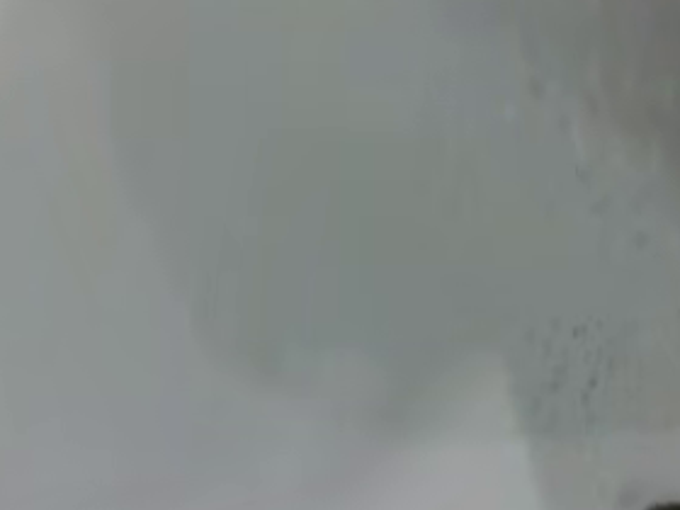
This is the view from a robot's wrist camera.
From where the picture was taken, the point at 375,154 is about 8.8 in away.
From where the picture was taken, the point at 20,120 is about 8.7 in away.
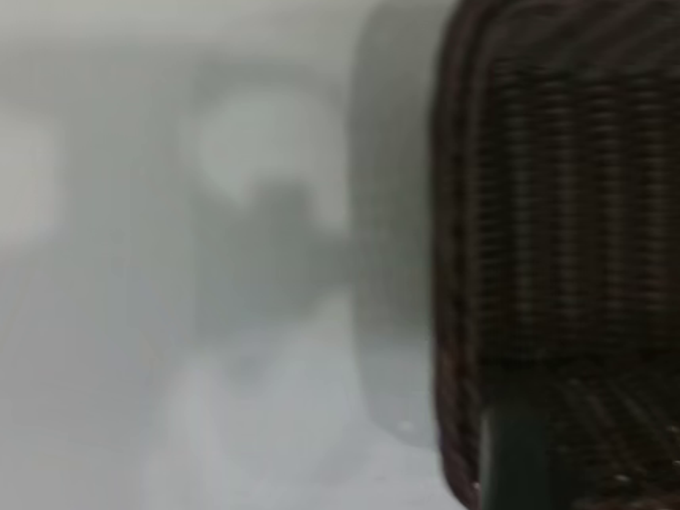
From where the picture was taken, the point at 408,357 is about 17.4 in away.
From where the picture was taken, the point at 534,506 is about 3.9 in away.
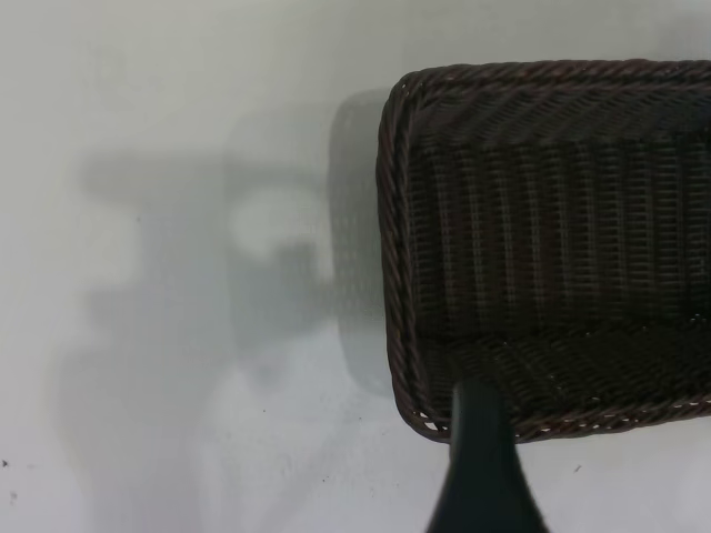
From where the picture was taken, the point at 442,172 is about 17.7 in away.
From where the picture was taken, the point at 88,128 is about 16.4 in away.
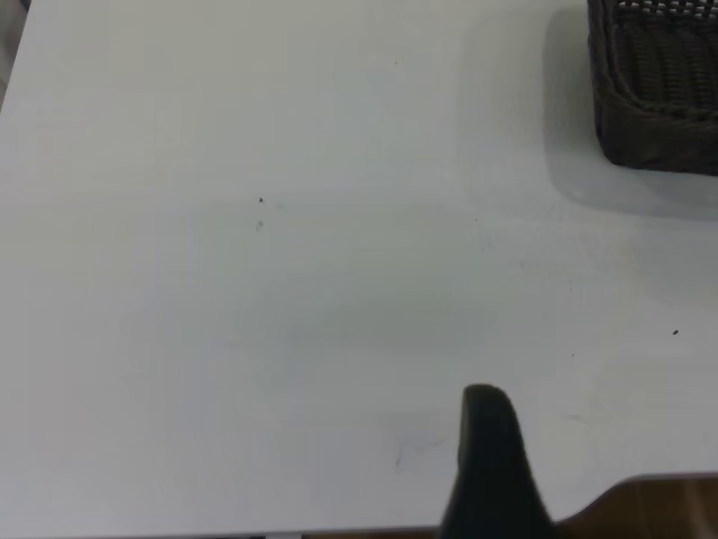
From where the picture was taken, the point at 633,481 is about 16.3 in away.
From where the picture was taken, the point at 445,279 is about 18.7 in away.
